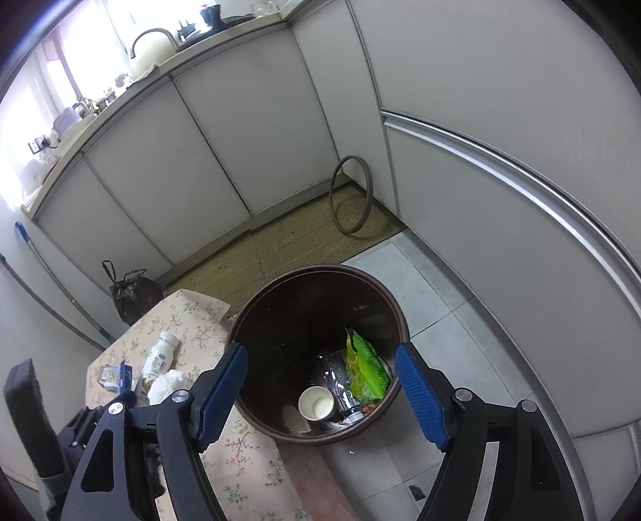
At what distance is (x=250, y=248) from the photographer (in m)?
0.938

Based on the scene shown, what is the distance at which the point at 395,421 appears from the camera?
1.476ft

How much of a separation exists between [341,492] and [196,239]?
0.958 metres

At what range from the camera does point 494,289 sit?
38.8cm

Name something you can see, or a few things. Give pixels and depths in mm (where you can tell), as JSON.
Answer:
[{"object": "mop handle", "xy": [58, 282]}, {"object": "dark brown bin", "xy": [256, 308], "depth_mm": 386}, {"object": "floral cloth", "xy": [248, 461], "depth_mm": 252}, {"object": "green snack bag", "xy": [366, 368], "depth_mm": 413}, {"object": "crumpled tissue", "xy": [166, 384], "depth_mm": 301}, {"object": "white drink bottle", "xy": [160, 356], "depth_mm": 363}]

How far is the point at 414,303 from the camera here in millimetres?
604

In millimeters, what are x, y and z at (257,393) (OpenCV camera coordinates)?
(-102, 176, 351)

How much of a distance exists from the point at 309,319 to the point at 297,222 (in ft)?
1.884

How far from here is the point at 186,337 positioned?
1.376 ft

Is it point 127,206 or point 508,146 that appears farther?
point 127,206

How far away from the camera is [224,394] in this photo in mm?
83

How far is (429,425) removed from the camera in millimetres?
71

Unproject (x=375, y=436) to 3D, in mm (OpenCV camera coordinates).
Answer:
(112, 328, 443)

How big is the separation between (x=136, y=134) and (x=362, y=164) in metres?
0.743

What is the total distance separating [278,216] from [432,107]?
0.763 meters

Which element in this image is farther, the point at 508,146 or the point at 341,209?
the point at 341,209

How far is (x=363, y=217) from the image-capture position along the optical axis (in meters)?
0.695

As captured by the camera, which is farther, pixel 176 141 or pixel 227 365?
pixel 176 141
